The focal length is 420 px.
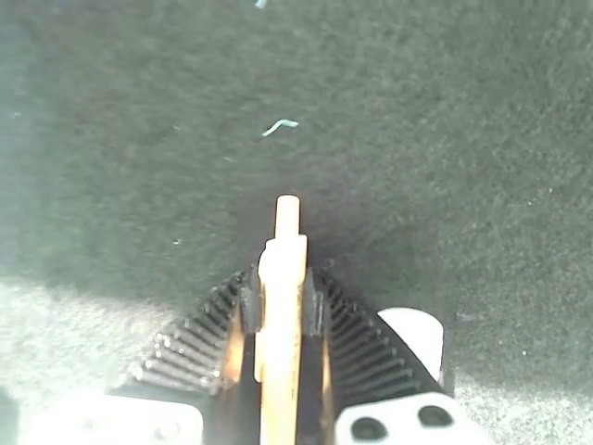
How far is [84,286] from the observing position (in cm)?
13.5

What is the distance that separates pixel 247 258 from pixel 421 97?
7.1 cm

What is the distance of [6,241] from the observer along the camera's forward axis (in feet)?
0.429

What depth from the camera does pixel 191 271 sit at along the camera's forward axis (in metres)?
0.133

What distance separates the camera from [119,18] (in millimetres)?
113

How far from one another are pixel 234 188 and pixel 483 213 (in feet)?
0.249

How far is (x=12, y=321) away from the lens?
0.140m

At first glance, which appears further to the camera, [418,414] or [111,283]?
[111,283]

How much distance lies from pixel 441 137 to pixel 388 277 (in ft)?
0.151

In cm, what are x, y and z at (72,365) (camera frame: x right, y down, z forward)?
(-8.1, 4.9, 14.4)

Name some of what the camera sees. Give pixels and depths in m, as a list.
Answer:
- orange pen (280, 269): 0.120 m
- tiny teal scrap (282, 123): 0.120 m

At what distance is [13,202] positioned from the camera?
12.7 cm

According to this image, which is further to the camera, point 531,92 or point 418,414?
point 531,92

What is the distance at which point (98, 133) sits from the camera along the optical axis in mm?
121

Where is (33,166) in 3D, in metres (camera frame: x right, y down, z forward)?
(-0.081, -0.017, 0.124)

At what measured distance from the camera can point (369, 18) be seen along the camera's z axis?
113 millimetres

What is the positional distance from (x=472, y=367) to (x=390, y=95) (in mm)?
94
